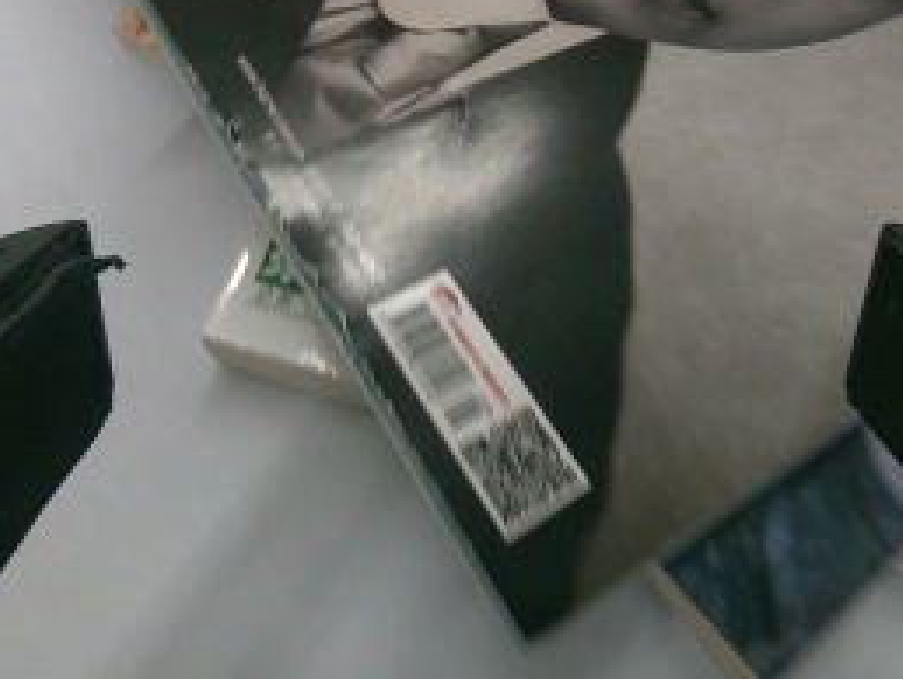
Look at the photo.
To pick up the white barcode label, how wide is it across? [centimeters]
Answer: ~1.4 cm
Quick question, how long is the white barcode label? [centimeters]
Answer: ~4.0 cm
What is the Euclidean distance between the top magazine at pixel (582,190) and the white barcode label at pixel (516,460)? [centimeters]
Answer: ~4.8 cm
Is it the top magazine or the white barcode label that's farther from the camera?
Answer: the top magazine
